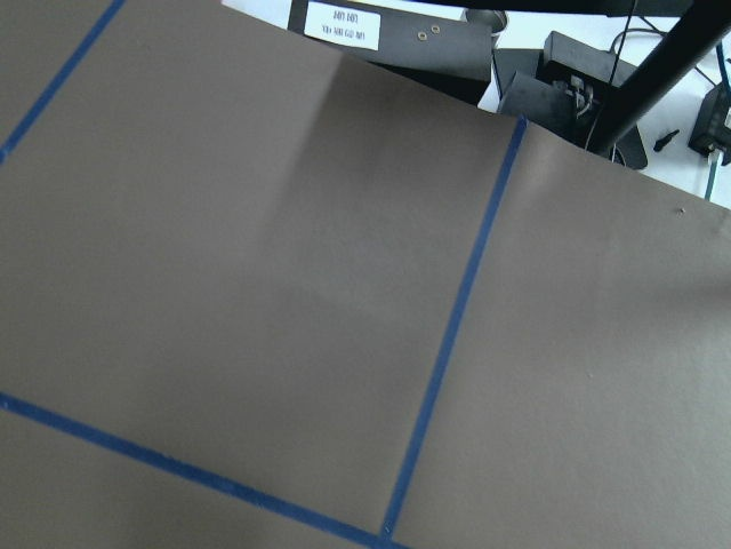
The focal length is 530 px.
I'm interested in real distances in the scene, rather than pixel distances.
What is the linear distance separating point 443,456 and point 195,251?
0.837 ft

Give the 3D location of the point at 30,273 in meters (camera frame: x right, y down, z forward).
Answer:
(-0.257, 0.001, 0.403)

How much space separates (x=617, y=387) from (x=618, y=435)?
0.129 ft

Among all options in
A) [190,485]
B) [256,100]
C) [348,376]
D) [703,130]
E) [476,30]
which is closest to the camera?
[190,485]

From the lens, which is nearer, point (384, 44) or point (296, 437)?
point (296, 437)

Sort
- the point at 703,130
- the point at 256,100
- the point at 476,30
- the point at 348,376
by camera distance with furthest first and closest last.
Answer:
the point at 703,130 > the point at 476,30 > the point at 256,100 > the point at 348,376

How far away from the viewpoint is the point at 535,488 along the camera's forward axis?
1.348 feet

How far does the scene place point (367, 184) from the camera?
1.553 feet

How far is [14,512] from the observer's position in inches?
13.81

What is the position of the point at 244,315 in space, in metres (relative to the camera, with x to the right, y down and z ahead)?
(-0.097, 0.033, 0.418)

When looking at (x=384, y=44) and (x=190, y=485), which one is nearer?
(x=190, y=485)

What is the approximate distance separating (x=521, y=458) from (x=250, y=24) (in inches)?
18.09

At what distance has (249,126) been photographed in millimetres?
473

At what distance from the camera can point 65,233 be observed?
1.367 feet

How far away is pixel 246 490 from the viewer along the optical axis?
378mm

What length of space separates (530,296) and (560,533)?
188mm

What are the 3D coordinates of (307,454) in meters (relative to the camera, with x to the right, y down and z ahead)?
(-0.044, 0.135, 0.392)

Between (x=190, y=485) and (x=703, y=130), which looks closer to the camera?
(x=190, y=485)

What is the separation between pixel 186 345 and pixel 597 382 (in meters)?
0.338

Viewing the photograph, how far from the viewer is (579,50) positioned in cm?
64.5

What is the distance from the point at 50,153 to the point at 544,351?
44.4 centimetres

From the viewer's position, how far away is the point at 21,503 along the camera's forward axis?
35.3 cm

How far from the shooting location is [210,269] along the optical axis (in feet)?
1.397
